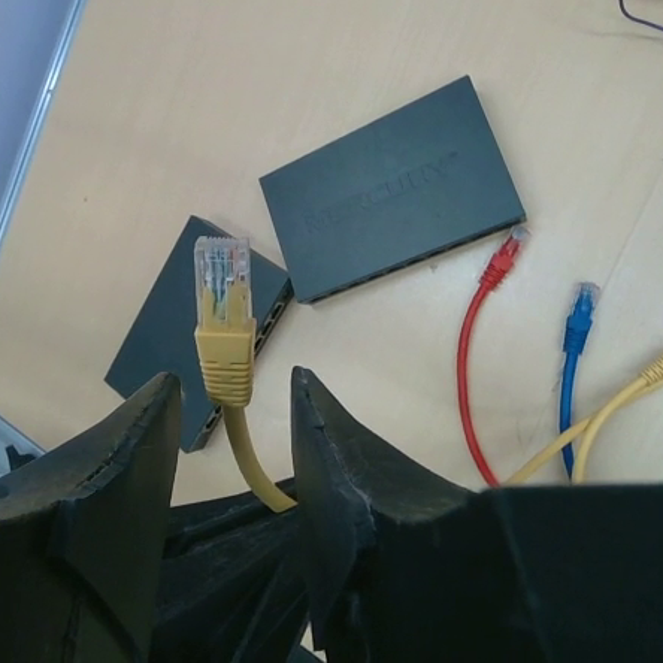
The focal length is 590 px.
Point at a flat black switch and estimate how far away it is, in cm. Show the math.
Pixel: (394, 193)
Edge pixels: (276, 236), (498, 147)
Size in pixels = sqrt((498 - 276)**2 + (236 - 147)**2) = 239 px
Real size ~ 15.6 cm
Distance from the camera = focal length * real size / size in pixels = 590 * 15.6 / 239 = 38.5 cm
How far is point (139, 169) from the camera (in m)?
0.52
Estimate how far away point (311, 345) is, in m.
0.43
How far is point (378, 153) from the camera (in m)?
0.40
